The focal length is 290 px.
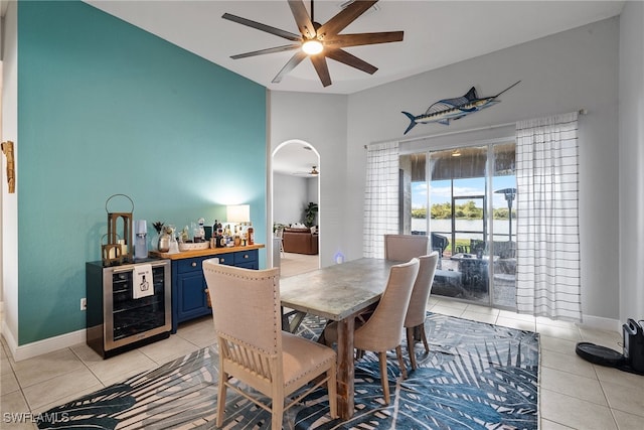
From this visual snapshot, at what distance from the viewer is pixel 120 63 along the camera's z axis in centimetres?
310

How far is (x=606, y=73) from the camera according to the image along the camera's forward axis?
125 inches

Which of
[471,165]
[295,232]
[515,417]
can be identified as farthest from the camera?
[295,232]

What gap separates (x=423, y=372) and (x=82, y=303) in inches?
125

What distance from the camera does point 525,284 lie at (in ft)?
11.5

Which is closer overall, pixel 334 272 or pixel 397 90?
pixel 334 272

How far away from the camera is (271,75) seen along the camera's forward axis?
14.3 feet

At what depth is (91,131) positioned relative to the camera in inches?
114

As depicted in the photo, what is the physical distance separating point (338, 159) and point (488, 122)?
2309mm

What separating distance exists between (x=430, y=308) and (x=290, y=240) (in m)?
5.82

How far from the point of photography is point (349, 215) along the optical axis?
201 inches

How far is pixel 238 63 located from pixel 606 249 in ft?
16.2

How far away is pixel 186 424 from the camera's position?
5.76ft

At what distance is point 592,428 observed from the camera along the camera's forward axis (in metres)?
1.74

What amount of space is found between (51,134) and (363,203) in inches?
155

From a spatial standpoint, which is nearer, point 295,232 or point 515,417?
point 515,417

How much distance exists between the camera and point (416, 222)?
177 inches

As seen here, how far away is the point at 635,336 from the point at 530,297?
1168 millimetres

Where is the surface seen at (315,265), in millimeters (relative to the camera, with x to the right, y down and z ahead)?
(-154, 1188, 6949)

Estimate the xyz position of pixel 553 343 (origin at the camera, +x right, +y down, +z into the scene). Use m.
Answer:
(2.24, 1.25, 2.85)

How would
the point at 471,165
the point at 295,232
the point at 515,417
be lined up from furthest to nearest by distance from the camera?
1. the point at 295,232
2. the point at 471,165
3. the point at 515,417

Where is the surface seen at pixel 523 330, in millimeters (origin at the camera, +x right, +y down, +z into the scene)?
(2160, 1239, 3150)
